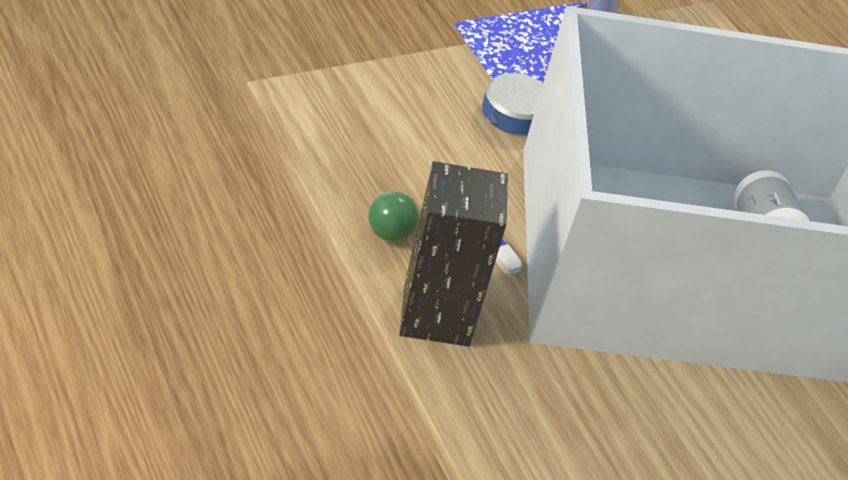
Check which of pixel (468, 191) and the plug at (508, 259) is farther from the camera.

the plug at (508, 259)

what is distance between the can at (511, 102) and the ball at (393, 216)

approximately 0.27 m

which is nearer, the can at (511, 102) or the box at (453, 253)

the box

Okay, how far behind pixel (563, 206) does pixel (351, 167) sit?

approximately 0.22 m

